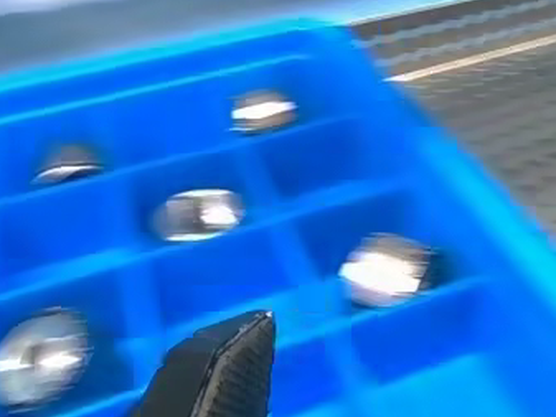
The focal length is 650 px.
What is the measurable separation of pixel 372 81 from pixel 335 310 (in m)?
0.102

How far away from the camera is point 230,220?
0.261 m

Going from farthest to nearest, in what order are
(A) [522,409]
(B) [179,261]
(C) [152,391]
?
1. (B) [179,261]
2. (A) [522,409]
3. (C) [152,391]

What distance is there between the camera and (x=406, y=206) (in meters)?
0.253

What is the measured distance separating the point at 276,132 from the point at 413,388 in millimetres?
124

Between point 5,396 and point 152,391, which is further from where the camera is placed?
point 5,396

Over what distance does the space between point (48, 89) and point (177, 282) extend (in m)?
0.117

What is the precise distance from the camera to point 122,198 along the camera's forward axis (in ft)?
0.880

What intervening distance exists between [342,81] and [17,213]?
14.6 centimetres

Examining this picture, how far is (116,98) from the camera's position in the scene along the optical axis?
11.98 inches

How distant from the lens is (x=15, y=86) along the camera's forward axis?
0.968 feet

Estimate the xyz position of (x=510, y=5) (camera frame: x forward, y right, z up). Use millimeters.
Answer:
(430, 159, 140)

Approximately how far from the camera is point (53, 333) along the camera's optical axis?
217 mm

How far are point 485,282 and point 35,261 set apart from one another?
0.573 feet

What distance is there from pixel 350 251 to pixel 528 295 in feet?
0.292

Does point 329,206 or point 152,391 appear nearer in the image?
point 152,391

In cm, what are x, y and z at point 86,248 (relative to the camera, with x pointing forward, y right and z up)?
(27.4, -7.6, -1.7)

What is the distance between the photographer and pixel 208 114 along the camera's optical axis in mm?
321

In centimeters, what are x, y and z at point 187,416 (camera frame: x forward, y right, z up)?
(7.1, -1.0, -2.3)

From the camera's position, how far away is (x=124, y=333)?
0.768ft

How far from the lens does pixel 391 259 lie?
0.218 meters

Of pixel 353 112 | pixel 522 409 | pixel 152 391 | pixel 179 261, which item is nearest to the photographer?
pixel 152 391

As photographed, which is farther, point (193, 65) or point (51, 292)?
point (193, 65)
